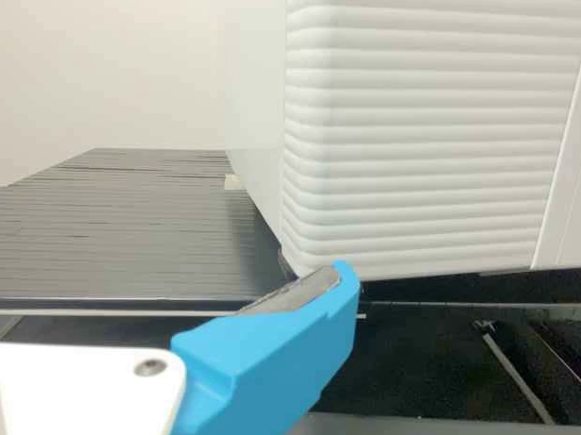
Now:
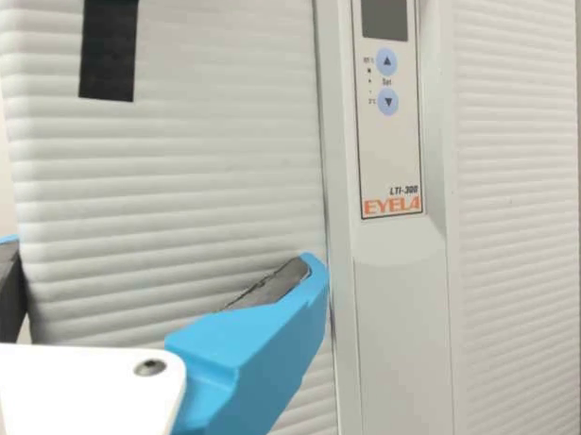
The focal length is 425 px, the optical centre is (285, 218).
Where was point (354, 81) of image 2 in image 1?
out of view
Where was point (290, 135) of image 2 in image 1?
out of view
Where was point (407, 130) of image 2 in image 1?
out of view
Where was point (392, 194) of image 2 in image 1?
out of view
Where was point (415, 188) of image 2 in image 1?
out of view
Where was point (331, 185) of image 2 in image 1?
out of view
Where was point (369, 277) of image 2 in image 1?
out of view
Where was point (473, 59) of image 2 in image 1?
out of view
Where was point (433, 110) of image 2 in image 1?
out of view
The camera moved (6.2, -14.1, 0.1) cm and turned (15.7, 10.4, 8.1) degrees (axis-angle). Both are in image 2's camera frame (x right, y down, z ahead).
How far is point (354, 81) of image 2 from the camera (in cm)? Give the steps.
In image 1: out of view, so can't triangulate
Depth ≈ 15.9 cm
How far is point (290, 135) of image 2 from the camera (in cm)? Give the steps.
In image 1: out of view, so can't triangulate
Depth ≈ 15.0 cm
